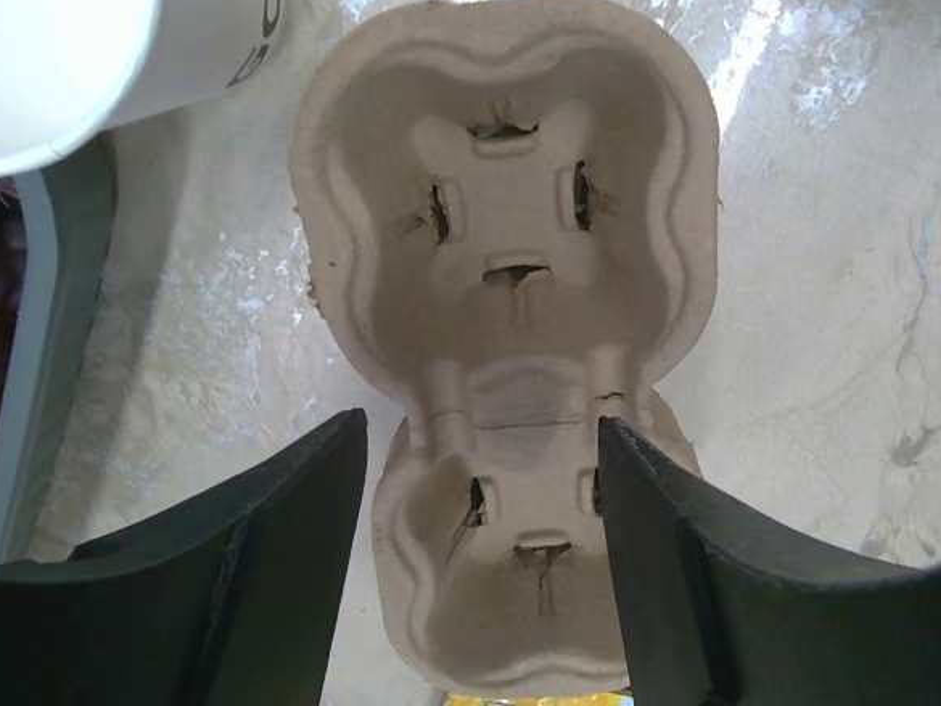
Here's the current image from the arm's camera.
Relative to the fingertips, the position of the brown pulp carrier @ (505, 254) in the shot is higher.
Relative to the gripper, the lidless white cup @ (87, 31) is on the left.
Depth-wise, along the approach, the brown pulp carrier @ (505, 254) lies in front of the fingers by 0.07 m.
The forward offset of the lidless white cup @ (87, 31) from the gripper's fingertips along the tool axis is 0.04 m.
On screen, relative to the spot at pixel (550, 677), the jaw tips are higher.
